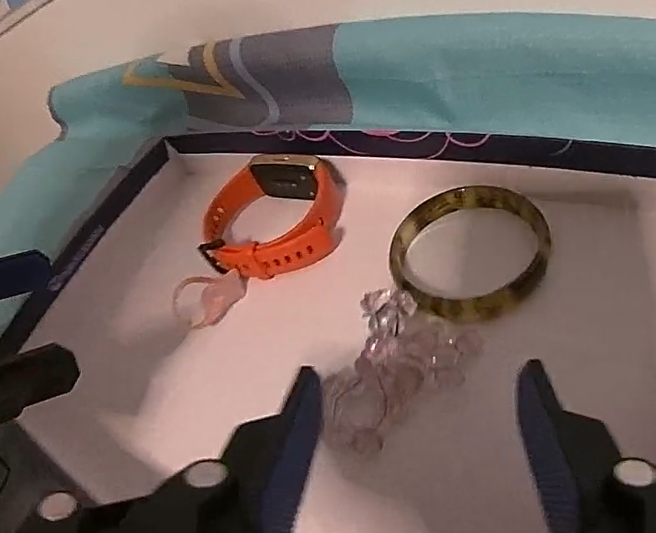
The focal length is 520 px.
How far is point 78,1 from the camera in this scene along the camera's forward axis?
1.358 feet

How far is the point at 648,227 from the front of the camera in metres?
0.17

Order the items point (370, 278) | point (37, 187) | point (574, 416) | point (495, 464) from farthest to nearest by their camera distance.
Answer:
1. point (37, 187)
2. point (370, 278)
3. point (495, 464)
4. point (574, 416)

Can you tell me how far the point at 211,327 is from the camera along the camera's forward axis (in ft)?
0.72

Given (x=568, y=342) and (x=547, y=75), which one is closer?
(x=568, y=342)

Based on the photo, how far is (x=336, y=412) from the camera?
6.72 inches

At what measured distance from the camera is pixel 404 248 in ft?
0.67

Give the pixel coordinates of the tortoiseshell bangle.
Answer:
(470, 253)

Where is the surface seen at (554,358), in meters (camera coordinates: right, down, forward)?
(0.072, 0.031, 0.152)

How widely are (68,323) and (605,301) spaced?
25.6 centimetres

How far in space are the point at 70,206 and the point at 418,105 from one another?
0.28 metres

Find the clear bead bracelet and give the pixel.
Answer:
[402,377]

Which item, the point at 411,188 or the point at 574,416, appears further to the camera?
the point at 411,188

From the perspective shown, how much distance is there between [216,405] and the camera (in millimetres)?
193

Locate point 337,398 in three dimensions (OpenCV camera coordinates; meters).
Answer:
(0.002, 0.046, 0.174)

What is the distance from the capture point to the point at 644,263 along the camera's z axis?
15.8 centimetres

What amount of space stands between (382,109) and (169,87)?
0.21 meters

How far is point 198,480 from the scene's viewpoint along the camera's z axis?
79 millimetres

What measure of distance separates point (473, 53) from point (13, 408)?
0.26 metres
